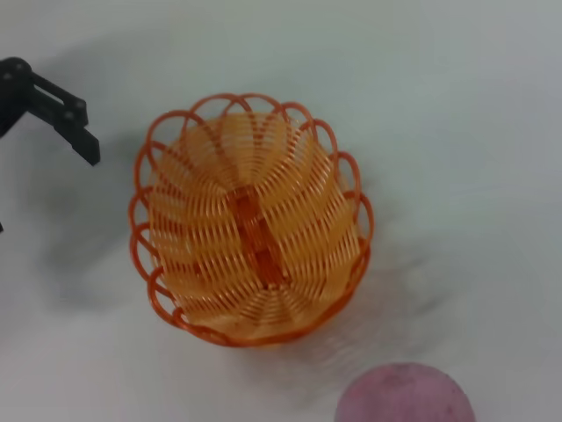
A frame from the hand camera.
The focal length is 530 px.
Prompt: Who is nearer to the camera, the spot at pixel (72,151) or the spot at pixel (223,221)?
Response: The spot at pixel (223,221).

Prompt: closer to camera: the spot at pixel (21,364) or the spot at pixel (320,106)?
Response: The spot at pixel (21,364).

Prompt: So how far away from us is the spot at pixel (350,254) in this picture? No need to be exact.
Response: 0.27 meters.

Prompt: Is the spot at pixel (179,50) in excess of 0.9 meters from the lens?
Response: No.

Prompt: Say whether the spot at pixel (178,244) is located less than 0.5 meters from the camera that shot this.
Response: Yes.

